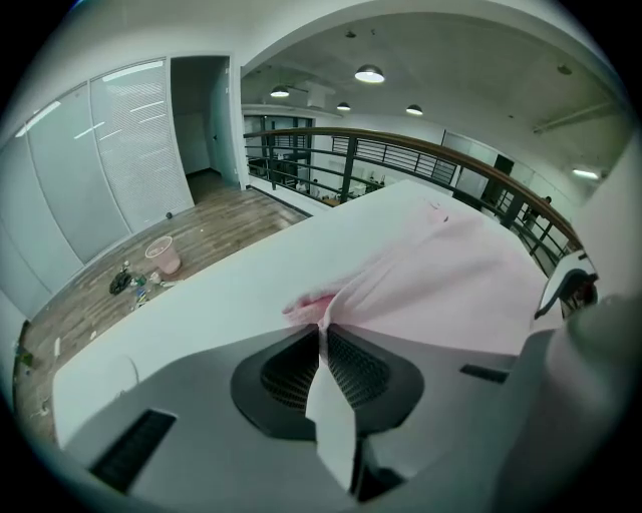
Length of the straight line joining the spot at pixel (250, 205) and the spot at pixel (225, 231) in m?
0.65 metres
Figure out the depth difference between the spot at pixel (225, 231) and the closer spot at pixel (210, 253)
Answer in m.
0.26 metres
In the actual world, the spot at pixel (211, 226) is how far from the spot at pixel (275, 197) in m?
0.95 metres
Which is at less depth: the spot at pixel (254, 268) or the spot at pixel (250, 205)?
the spot at pixel (254, 268)
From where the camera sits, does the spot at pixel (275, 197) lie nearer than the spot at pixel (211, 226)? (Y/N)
N
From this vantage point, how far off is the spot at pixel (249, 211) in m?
1.84 metres
